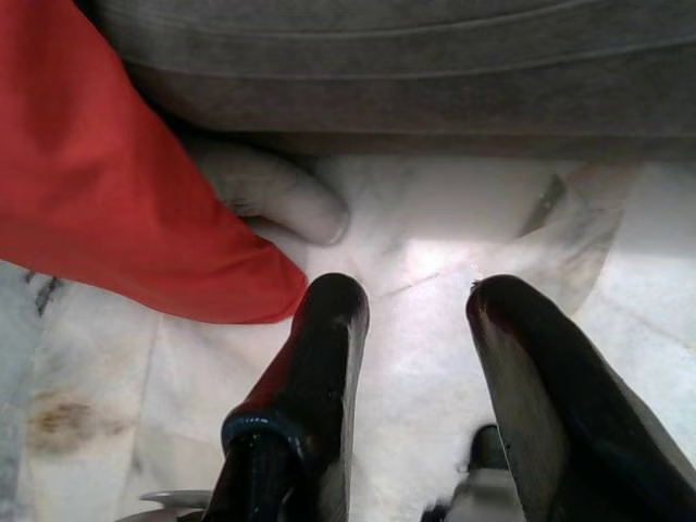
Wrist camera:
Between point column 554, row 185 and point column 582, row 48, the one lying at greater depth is point column 554, row 185.
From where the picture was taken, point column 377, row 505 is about 62cm away.
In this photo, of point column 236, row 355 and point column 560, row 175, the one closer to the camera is point column 560, row 175.
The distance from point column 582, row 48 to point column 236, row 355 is 61cm.
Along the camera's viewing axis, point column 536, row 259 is 60cm out.
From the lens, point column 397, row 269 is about 66cm away.
